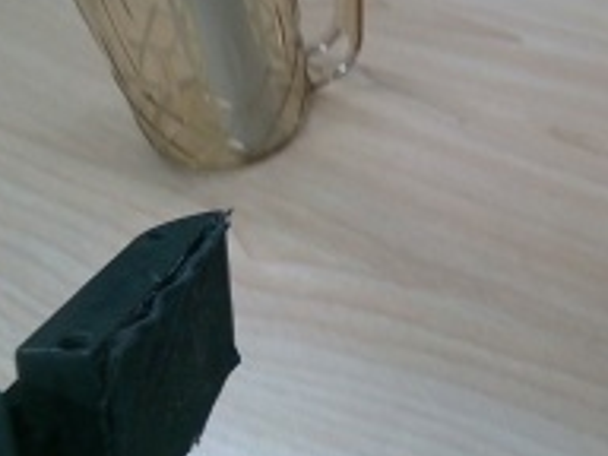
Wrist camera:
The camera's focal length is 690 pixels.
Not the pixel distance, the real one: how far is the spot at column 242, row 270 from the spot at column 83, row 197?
~79 mm.
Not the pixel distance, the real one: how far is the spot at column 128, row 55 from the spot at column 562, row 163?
~161 mm.
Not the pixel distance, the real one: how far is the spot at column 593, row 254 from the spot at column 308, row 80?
~135 mm.
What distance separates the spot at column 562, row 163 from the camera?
~254 mm.
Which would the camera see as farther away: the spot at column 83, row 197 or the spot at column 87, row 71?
The spot at column 87, row 71.
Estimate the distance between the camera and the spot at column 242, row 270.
~247 mm.
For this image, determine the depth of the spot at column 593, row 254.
~224 mm.
